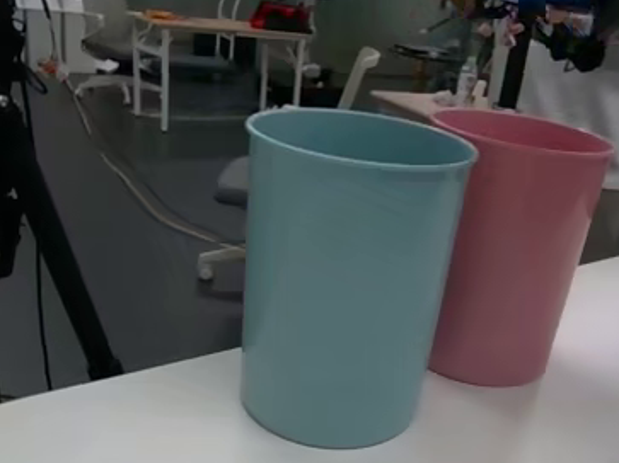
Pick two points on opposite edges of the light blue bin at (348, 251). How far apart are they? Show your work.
True size: about 23.9 cm
Opposite edges: (345, 446), (364, 115)
Apparent size = sqrt((364 - 345)^2 + (446 - 115)^2) = 332 px
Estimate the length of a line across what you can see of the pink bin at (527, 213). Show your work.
True size: about 23.0 cm
Opposite edges: (519, 386), (524, 117)
Apparent size = sqrt((524 - 519)^2 + (386 - 117)^2) = 269 px
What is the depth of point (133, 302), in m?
2.207
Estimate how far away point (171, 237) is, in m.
2.745
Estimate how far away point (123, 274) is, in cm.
237.2
